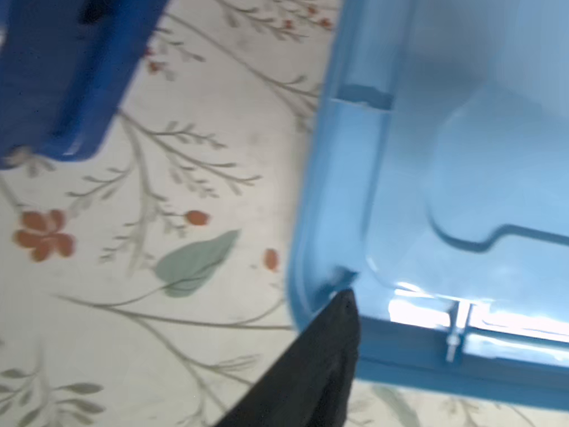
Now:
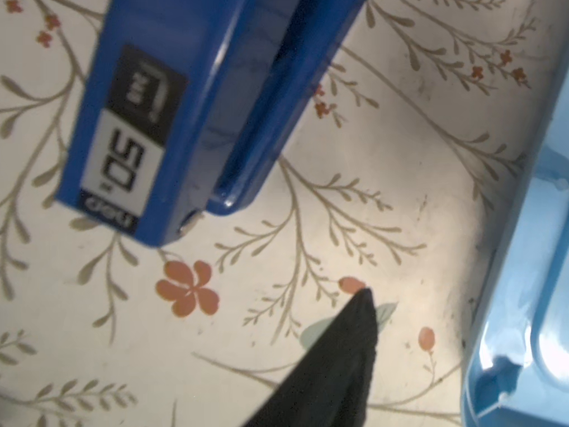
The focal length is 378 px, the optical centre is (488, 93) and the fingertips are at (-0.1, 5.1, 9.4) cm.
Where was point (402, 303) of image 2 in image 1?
[244, 229]
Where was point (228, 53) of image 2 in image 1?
out of view
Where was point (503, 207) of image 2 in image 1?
[317, 134]
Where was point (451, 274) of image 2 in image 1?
[286, 199]
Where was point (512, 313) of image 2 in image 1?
[342, 227]
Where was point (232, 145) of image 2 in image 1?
[60, 98]
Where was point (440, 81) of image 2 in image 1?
[256, 35]
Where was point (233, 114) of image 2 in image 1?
[59, 72]
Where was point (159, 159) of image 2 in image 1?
out of view
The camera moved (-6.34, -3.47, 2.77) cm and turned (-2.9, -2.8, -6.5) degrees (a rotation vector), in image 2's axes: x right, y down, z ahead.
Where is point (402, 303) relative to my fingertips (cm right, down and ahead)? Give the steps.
Same point in image 1: (244, 229)
Lens distortion: small
Without the rotation = (244, 229) rotated by (2.9, 2.8, 6.5) degrees = (261, 178)
Parallax in x = 261 - 402 = -141 px
Pixels from centre = 261 - 488 = -227 px
Depth = (focal length * move right - pixels from centre * move ahead) / parallax = (378 * (-6.34) - (-227) * 2.77) / (-141) = (-2396.52 - (-628.79)) / (-141) = -1767.73 / (-141) = 12.5 cm
Right of the camera ~ -2.9 cm
Down from the camera ~ 6.5 cm
From the fingertips = (right, down, depth) - fingertips = (-2.9, 6.5, 12.5) - (-0.1, 5.1, 9.4) = (-2.8, 1.4, 3.1) cm
Between the fingers? no
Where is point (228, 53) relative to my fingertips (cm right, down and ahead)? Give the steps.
Same point in image 1: out of view, so can't triangulate
Estimated depth ~ 7.5 cm
Right of the camera = (x - centre x) * depth / focal length = (228 - 488) * 7.5 / 378 = -5.2 cm
Down from the camera = (y - centre y) * depth / focal length = (53 - 93) * 7.5 / 378 = -0.8 cm
From the fingertips = (right, down, depth) - fingertips = (-5.2, -0.8, 7.5) - (-0.1, 5.1, 9.4) = (-5.1, -5.9, -1.9) cm
Between the fingers? no
